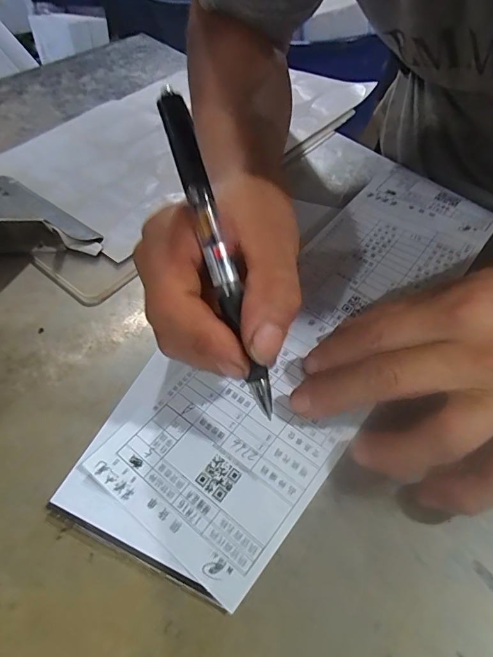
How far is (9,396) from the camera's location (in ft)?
0.753

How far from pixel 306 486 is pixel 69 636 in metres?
0.109

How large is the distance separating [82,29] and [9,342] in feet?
4.367

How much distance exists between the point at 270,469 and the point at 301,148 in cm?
28.6

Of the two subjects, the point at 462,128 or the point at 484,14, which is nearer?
the point at 484,14

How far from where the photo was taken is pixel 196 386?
0.721 feet

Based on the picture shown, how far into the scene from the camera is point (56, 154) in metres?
0.392

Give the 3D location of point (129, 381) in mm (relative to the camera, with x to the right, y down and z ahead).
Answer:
(-65, 29, 228)

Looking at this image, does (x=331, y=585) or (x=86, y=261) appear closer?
(x=331, y=585)

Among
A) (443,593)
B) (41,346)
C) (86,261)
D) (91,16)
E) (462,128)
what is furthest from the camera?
(91,16)

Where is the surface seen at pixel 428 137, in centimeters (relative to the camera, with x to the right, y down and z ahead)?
(21.3, -22.3, 48.1)

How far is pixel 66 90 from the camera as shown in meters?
0.489

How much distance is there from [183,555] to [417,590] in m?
0.093

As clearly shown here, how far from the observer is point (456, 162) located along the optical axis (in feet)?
1.505

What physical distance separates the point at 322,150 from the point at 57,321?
26.2 cm

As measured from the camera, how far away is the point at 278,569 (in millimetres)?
166

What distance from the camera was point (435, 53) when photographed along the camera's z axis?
0.981ft

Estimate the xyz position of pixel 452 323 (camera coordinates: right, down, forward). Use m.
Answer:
(0.085, -0.002, 0.170)

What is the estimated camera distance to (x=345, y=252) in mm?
274

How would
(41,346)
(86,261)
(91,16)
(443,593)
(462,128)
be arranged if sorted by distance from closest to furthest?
(443,593) → (41,346) → (86,261) → (462,128) → (91,16)

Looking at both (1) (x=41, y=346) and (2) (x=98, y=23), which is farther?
(2) (x=98, y=23)

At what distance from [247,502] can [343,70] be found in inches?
63.73

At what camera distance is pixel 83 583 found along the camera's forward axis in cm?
17.0
